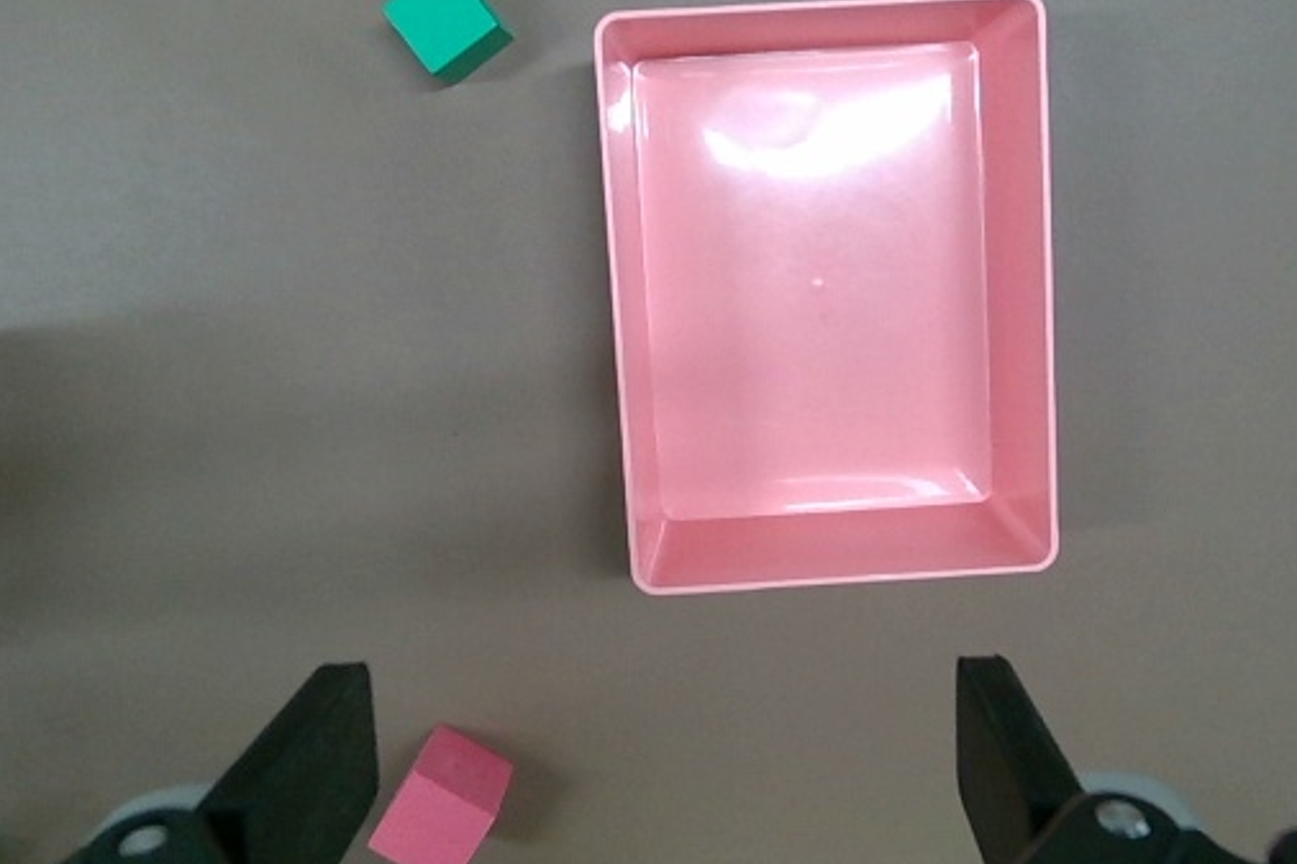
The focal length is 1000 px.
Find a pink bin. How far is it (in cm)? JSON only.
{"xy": [829, 296], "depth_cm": 64.0}
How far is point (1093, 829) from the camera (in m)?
0.102
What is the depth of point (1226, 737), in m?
0.677
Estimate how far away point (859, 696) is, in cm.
67.3
